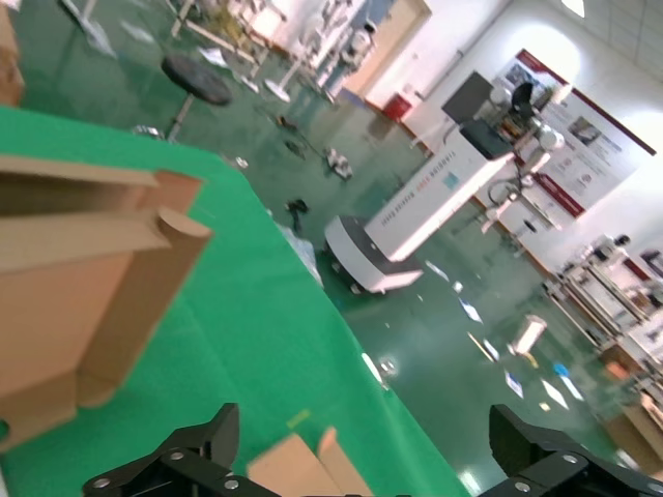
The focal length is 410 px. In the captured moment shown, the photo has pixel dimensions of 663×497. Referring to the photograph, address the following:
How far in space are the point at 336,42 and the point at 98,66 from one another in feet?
14.99

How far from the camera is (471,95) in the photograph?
748.4 centimetres

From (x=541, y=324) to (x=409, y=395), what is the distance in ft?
6.75

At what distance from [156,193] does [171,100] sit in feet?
9.51

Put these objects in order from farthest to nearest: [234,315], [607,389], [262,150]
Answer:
[607,389] → [262,150] → [234,315]

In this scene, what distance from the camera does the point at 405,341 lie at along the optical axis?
2578mm

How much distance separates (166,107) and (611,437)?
15.684 ft

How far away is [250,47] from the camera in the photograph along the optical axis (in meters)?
4.55

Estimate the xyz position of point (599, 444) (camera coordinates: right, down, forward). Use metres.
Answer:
(2.362, 1.726, 3.568)

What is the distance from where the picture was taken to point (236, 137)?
3.13m

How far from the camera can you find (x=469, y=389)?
2689 millimetres

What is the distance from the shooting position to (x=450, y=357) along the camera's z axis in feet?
9.27

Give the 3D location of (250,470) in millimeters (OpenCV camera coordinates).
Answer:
(-99, 260, 476)

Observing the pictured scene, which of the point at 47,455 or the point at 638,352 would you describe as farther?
the point at 638,352

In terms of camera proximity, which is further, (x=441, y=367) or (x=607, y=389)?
(x=607, y=389)

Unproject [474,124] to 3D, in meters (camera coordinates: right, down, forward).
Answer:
(0.805, -0.720, 2.305)

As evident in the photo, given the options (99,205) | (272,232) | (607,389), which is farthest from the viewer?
(607,389)

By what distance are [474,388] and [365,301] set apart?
38.66 inches

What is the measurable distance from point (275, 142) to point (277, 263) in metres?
2.95

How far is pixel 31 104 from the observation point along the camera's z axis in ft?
6.30

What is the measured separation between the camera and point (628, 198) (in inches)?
258.10

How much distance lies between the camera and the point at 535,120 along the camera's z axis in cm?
233.1

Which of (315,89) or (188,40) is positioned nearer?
(188,40)
